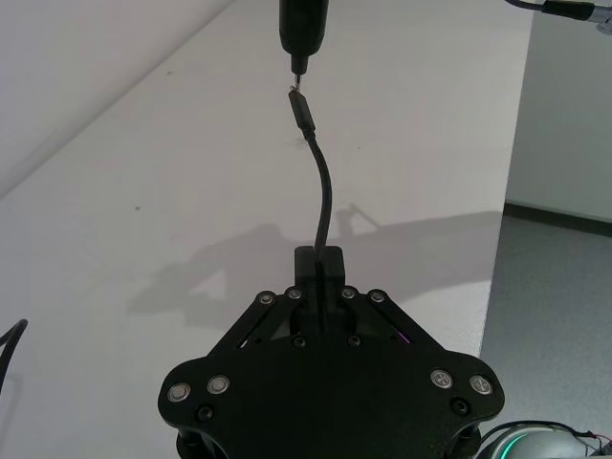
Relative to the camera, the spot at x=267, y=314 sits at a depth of 14.8 cm.
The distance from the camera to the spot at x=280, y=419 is 9.6 cm.
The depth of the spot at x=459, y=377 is 10.7 cm.
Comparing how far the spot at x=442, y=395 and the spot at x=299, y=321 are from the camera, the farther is the spot at x=299, y=321.
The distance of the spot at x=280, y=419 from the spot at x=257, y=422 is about 0.6 cm.
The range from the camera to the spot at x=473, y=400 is 10.1 cm.
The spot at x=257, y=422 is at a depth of 9.5 cm.
